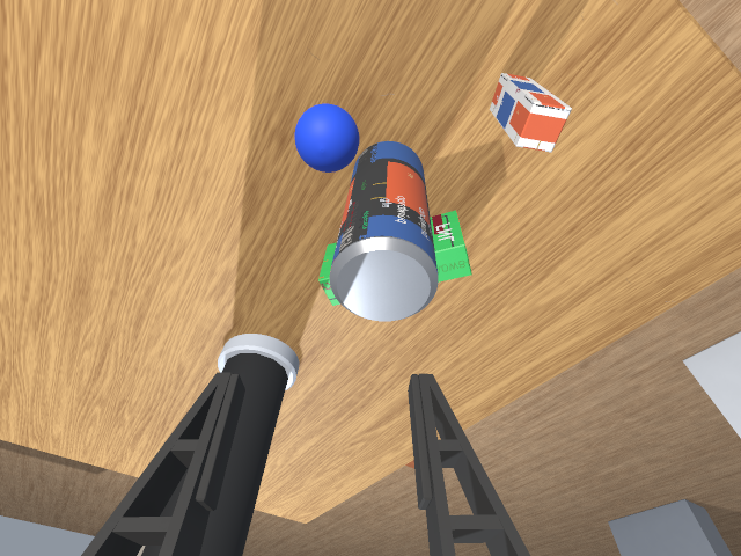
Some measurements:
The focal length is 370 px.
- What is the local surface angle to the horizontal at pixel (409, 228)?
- 90°
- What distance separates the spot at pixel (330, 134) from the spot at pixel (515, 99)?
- 0.107 m
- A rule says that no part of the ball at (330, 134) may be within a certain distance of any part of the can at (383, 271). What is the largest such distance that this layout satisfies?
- 0.005 m
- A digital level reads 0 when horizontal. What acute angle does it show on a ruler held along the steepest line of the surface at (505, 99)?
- 90°
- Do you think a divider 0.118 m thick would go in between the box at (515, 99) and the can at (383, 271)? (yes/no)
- no
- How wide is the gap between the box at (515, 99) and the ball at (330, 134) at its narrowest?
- 0.087 m
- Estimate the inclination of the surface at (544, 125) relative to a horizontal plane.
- 0°
